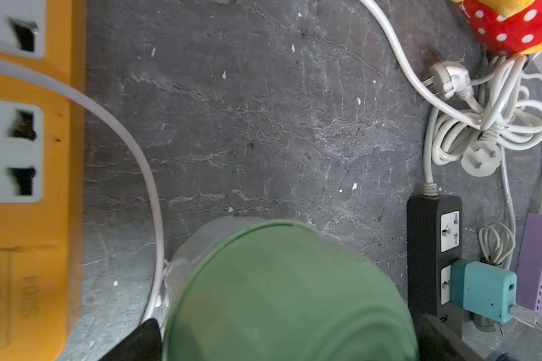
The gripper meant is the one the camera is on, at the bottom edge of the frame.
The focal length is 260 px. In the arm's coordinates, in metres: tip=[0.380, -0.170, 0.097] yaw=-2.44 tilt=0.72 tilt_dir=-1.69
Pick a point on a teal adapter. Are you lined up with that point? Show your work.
Teal adapter: at (483, 290)
Going straight down, the gripper lands at: (289, 336)
Offset right in the picture ≈ 0.221 m
Offset up in the picture ≈ -0.035 m (measured in the arm's xy plane; from this camera angle, the point appears above the landing spot)
Picture right, in the arm's axes = (cos(yaw), sin(yaw)) = (cos(-2.44), sin(-2.44)) = (-0.764, -0.645)
Picture up, in the arm's axes = (-sin(yaw), cos(yaw)) = (0.645, -0.764)
Move = offset right × picture right + offset up × picture up = 0.221 × (-0.764, -0.645) + (-0.035) × (0.645, -0.764) = (-0.191, -0.116) m
Target = tip + move = (0.380, -0.170) + (-0.191, -0.116) = (0.189, -0.286) m
Distance to move = √((-0.191)² + (-0.116)²) = 0.223 m
Lined up (within 0.02 m)? 0.223 ≥ 0.02, so no
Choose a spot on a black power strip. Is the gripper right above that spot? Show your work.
Black power strip: at (433, 226)
Going straight down, the gripper lands at: (289, 336)
Offset right in the picture ≈ 0.195 m
Offset up in the picture ≈ 0.019 m
Picture right, in the arm's axes = (cos(yaw), sin(yaw)) = (cos(-2.44), sin(-2.44)) = (-0.764, -0.645)
Picture up, in the arm's axes = (-sin(yaw), cos(yaw)) = (0.645, -0.764)
Move = offset right × picture right + offset up × picture up = 0.195 × (-0.764, -0.645) + 0.019 × (0.645, -0.764) = (-0.137, -0.140) m
Target = tip + move = (0.380, -0.170) + (-0.137, -0.140) = (0.243, -0.310) m
Distance to move = √((-0.137)² + (-0.140)²) = 0.196 m
Lined up (within 0.02 m)? 0.196 ≥ 0.02, so no
